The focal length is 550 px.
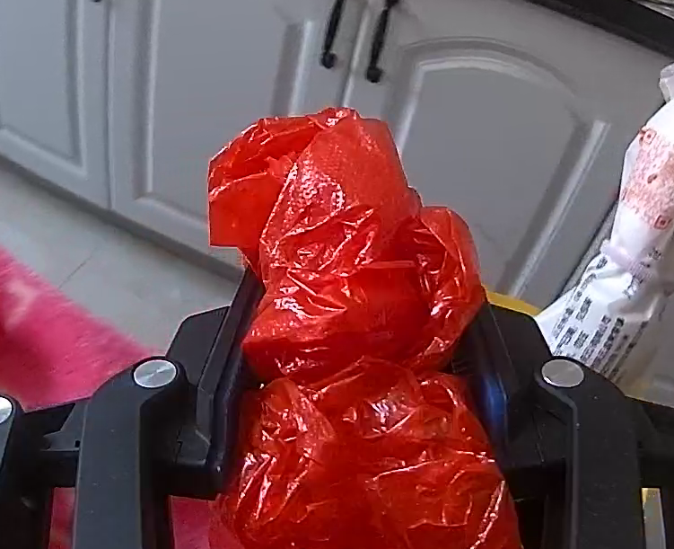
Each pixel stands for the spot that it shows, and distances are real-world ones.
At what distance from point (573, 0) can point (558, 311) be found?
19.23 inches

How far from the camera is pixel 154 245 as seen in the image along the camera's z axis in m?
1.114

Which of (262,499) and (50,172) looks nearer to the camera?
(262,499)

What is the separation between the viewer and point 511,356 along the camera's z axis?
9.1 cm

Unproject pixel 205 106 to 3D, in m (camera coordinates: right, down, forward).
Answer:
(-0.199, -0.247, 0.788)

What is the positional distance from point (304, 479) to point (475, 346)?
38 millimetres

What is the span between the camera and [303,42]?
670 mm

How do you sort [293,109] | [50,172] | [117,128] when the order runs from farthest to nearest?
[50,172]
[117,128]
[293,109]

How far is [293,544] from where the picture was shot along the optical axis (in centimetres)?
7.6

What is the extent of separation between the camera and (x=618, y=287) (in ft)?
0.550

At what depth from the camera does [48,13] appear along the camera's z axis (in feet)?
2.525

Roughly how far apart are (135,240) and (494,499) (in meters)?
1.134

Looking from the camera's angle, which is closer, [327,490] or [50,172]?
[327,490]

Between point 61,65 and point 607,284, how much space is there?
3.102ft

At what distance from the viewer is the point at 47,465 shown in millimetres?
74

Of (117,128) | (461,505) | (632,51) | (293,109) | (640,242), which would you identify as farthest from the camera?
(117,128)

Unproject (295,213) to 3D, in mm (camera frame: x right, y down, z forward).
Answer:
(-8, -11, 103)

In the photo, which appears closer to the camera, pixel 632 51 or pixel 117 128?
pixel 632 51

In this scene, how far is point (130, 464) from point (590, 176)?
714 millimetres

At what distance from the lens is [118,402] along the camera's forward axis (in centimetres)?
7.7

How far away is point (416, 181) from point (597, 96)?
10.76 inches

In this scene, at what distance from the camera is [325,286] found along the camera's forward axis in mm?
92

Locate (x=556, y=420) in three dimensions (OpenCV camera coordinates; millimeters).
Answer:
(33, 24, 79)
